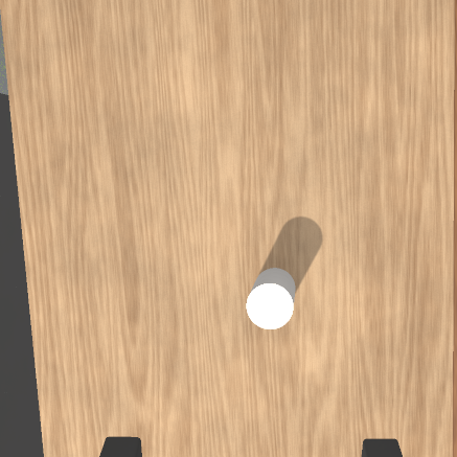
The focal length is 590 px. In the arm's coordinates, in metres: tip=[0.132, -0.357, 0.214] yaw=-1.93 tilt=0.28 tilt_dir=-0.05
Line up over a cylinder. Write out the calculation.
Cylinder: pixel (271, 299)
Spot straight below the gripper: (283, 291)
Gap right in the picture ≈ -0.006 m
Gap up in the picture ≈ -0.006 m
Picture right, in the arm's axes = (cos(yaw), sin(yaw)) = (cos(-1.93), sin(-1.93)) = (-0.352, -0.936)
Picture up, in the arm's axes = (-sin(yaw), cos(yaw)) = (0.936, -0.352)
Move = gap right · picture right + gap up · picture up = -0.006 · (-0.352, -0.936) + (-0.006) · (0.936, -0.352) = (-0.004, 0.008) m
Goal = tip + move = (0.132, -0.357) + (-0.004, 0.008) = (0.128, -0.349) m
Distance to move = √((-0.004)² + 0.008²) = 0.009 m
Lined up already (within 0.02 m)? 0.009 < 0.02, so yes
